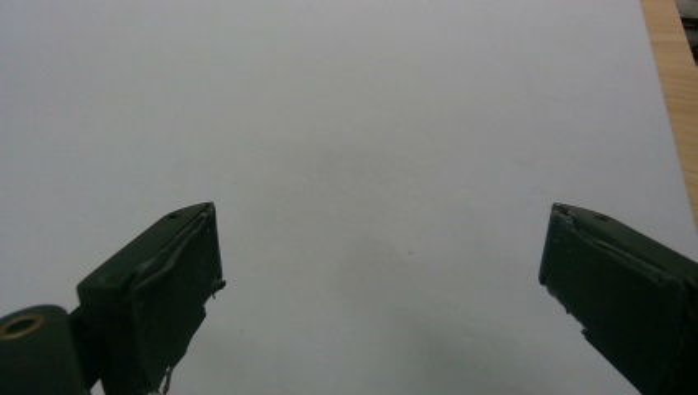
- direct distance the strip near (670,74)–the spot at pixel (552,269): 9.6 inches.
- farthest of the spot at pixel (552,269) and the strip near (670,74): The strip near (670,74).
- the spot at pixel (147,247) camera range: 2.7 inches.
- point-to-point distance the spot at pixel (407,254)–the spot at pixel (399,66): 5.0 inches.
